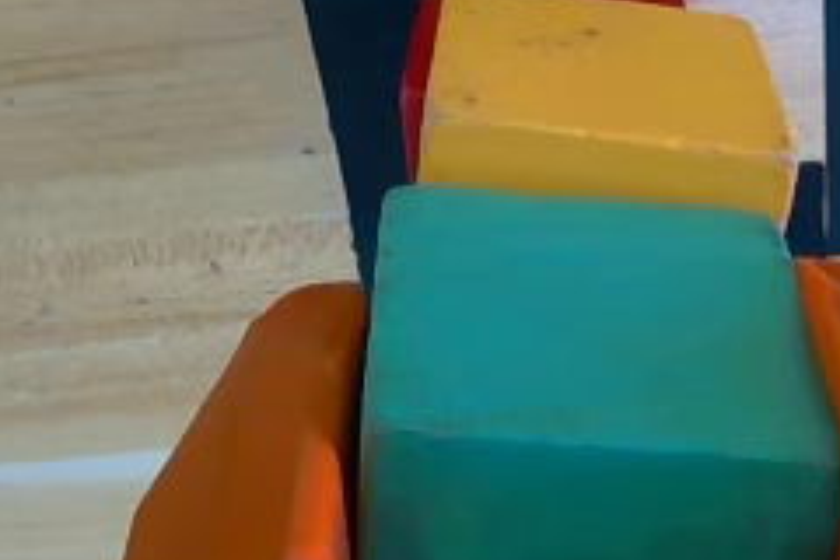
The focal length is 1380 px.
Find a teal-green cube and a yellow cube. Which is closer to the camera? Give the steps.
Teal-green cube: pixel (596, 432), depth ~ 11.3 cm
Yellow cube: pixel (565, 96), depth ~ 14.5 cm
Comparison: 11.3 < 14.5
Answer: teal-green cube
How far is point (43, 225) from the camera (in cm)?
24.4
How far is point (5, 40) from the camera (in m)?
0.226
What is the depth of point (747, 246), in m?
0.137
